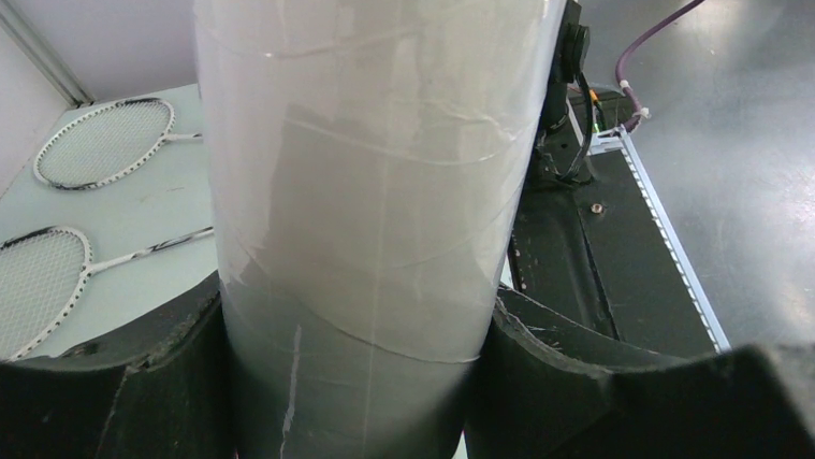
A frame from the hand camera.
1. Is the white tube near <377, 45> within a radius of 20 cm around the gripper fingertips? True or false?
true
